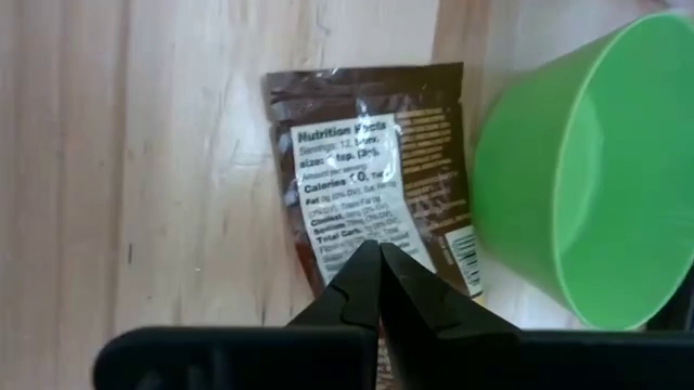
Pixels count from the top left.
Okay, the green bowl at pixel (586,172) versus the brown snack packet at pixel (369,163): which one's closer to the camera? brown snack packet
Okay, the surface at (189,322) versus the surface at (589,278): which one's closer to the camera? surface at (189,322)
Okay, the surface at (145,70) versus the surface at (332,275): which one's closer to the camera? surface at (145,70)
